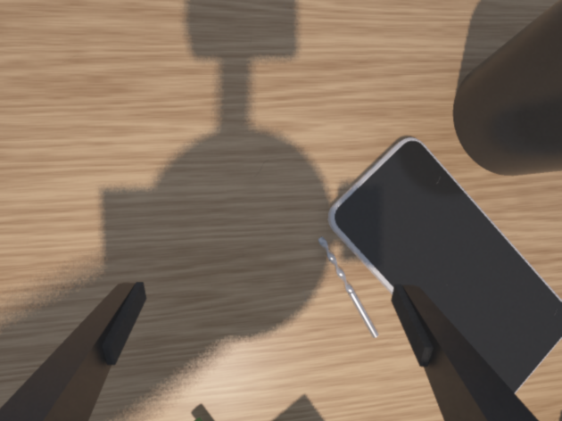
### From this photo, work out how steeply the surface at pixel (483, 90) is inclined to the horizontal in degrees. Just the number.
86

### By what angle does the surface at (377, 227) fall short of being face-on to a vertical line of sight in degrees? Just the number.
0

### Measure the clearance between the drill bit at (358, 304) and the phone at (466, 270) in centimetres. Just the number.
0.7

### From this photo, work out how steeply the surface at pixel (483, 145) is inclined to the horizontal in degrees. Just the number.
85

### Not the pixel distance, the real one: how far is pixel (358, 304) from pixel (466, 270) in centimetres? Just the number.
6.9

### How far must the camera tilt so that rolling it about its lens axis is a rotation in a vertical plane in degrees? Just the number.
81

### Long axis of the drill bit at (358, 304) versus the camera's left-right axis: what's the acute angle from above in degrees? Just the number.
60

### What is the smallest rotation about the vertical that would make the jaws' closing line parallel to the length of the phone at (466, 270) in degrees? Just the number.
46

